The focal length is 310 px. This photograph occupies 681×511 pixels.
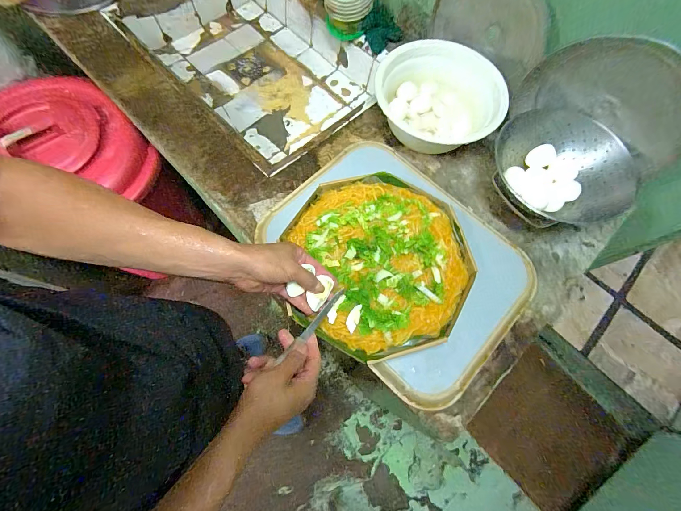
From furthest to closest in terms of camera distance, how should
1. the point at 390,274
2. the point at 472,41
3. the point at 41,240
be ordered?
1. the point at 472,41
2. the point at 390,274
3. the point at 41,240

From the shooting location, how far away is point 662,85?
0.464 meters

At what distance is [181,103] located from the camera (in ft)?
2.192

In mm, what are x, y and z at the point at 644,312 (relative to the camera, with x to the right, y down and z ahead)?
(1277, 237, 1286)

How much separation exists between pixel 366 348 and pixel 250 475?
94.2 centimetres

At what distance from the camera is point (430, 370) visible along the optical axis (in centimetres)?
49.5

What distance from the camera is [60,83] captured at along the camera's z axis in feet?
2.723

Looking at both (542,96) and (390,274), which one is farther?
(542,96)

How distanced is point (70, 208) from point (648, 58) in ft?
2.532

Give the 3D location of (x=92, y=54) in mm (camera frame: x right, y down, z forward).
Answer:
(-567, -459, 699)

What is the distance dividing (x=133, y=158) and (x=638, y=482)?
71.44 inches

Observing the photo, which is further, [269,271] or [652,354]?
[652,354]

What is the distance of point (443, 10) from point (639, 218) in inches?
22.87

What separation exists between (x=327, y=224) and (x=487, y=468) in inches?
47.98

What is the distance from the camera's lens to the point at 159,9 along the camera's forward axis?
32.37 inches

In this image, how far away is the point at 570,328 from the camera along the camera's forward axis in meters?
1.175

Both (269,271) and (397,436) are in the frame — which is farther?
(397,436)

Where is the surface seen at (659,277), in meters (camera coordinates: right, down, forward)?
(1.345, 0.093, 1.292)

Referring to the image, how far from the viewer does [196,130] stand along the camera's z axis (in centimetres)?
64.8

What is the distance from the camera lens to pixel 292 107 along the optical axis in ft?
2.671

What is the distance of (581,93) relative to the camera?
0.521 m

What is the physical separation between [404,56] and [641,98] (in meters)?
0.408

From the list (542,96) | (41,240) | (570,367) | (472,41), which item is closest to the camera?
(41,240)
